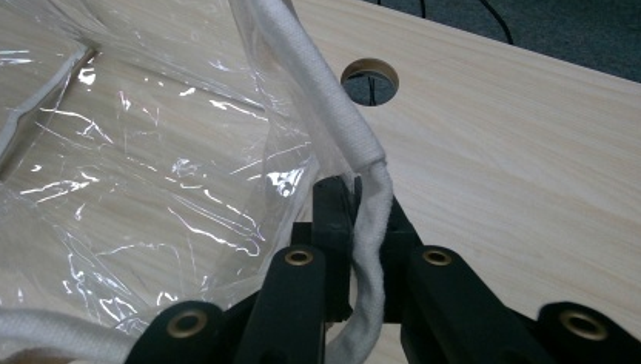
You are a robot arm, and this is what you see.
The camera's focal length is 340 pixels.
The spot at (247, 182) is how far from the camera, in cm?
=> Roughly 26.6 cm from the viewpoint.
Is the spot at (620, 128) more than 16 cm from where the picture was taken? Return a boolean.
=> true
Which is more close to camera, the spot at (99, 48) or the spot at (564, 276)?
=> Looks like the spot at (564, 276).
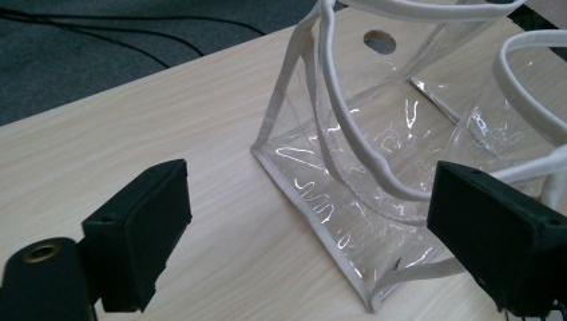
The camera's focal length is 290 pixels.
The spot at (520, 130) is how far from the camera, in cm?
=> Roughly 37.8 cm from the viewpoint.
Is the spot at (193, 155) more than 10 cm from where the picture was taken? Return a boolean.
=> true
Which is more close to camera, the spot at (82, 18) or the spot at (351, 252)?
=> Looks like the spot at (351, 252).
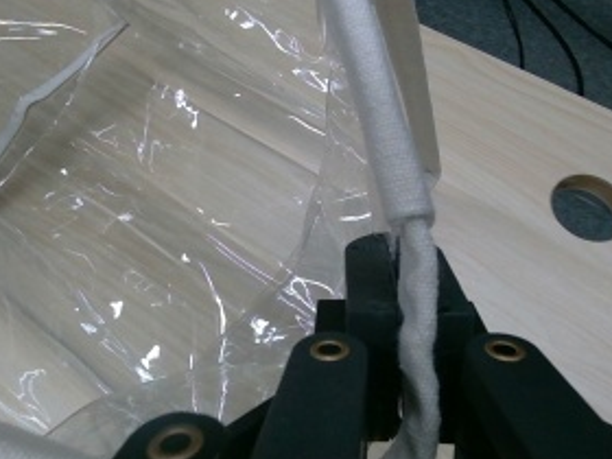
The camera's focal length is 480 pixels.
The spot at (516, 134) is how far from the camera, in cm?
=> Roughly 32.3 cm from the viewpoint.
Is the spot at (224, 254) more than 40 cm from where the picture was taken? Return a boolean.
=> false
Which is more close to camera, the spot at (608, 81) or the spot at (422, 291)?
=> Looks like the spot at (422, 291).
